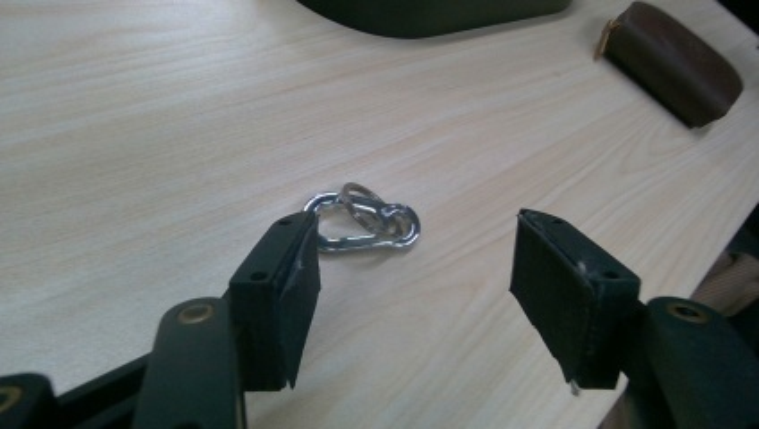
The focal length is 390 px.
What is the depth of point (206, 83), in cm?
16.9
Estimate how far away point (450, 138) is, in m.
0.202
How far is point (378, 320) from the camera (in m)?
0.143
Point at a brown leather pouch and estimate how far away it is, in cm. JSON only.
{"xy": [648, 45], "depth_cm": 27.9}
